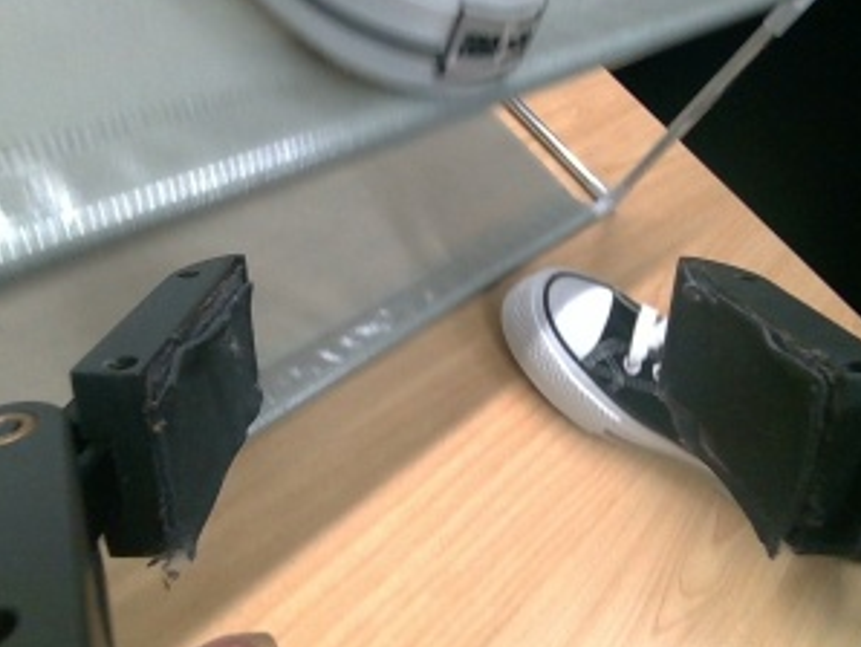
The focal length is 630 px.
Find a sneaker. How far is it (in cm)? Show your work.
Pixel: (585, 336)
Opposite edges: (580, 426), (641, 305)
Size in pixels = √((641 - 580)² + (426 - 305)²) = 136 px
Physical size ≈ 7.8 cm
Depth = focal length × physical size / size in pixels = 630 × 7.8 / 136 = 36.1 cm
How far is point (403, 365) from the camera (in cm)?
34.8
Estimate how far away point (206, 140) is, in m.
0.134
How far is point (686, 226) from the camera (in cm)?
50.8
